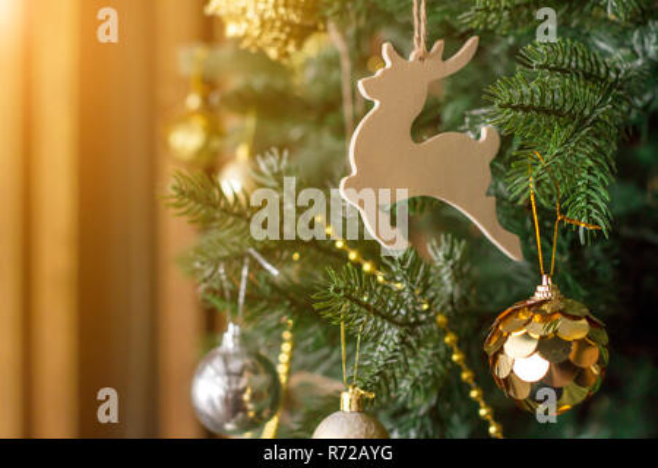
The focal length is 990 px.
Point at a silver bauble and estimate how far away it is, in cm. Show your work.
Location: (234, 388)
Endpoints: (231, 323), (236, 433)
Size in the image = √((236 - 231)² + (433 - 323)²) = 110 px
Actual size ≈ 7.3 cm
Depth = focal length × actual size / size in the image = 990 × 7.3 / 110 = 65.7 cm
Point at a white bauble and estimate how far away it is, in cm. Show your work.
Location: (350, 426)
Endpoints: (318, 426), (385, 427)
Size in the image = √((385 - 318)² + (427 - 426)²) = 67 px
Actual size ≈ 3.7 cm
Depth = focal length × actual size / size in the image = 990 × 3.7 / 67 = 54.7 cm
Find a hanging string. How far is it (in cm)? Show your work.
Location: (557, 215)
Endpoints: (538, 152), (551, 275)
Size in the image = √((551 - 538)² + (275 - 152)²) = 124 px
Actual size ≈ 6.6 cm
Depth = focal length × actual size / size in the image = 990 × 6.6 / 124 = 52.7 cm
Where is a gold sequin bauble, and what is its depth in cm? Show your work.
Location: (547, 350)
Endpoints: (489, 334), (606, 366)
Size in the image = √((606 - 489)² + (366 - 334)²) = 121 px
Actual size ≈ 6.3 cm
Depth = focal length × actual size / size in the image = 990 × 6.3 / 121 = 51.5 cm
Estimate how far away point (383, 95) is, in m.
0.547
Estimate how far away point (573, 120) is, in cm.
53.0
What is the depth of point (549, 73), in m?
0.532
